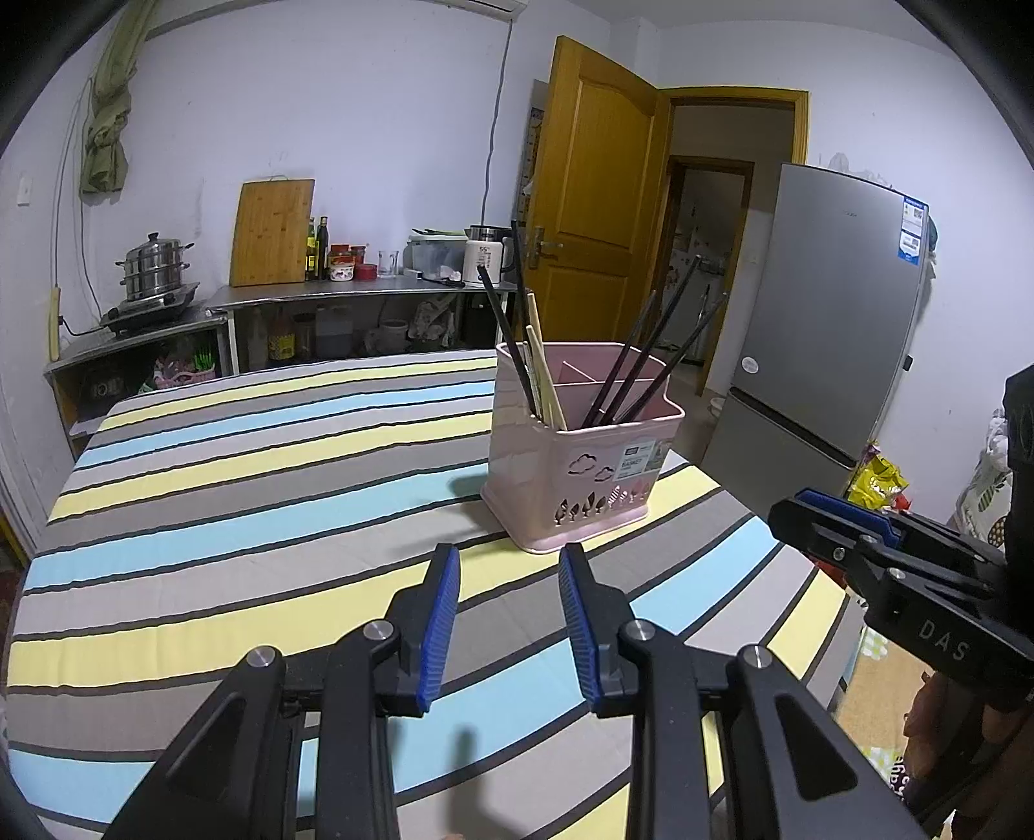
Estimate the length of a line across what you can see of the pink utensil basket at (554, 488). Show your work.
Real size: about 15.3 cm
Edges: (490, 439), (664, 458)
Size in the image = sqrt((664 - 490)^2 + (458 - 439)^2) = 175 px
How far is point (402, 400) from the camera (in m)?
0.520
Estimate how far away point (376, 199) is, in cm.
136.7
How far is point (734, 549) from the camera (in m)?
0.339
